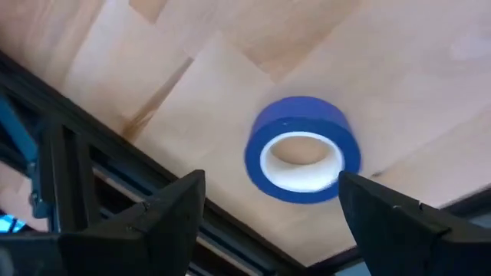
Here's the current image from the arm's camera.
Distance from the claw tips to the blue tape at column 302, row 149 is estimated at 7 centimetres.
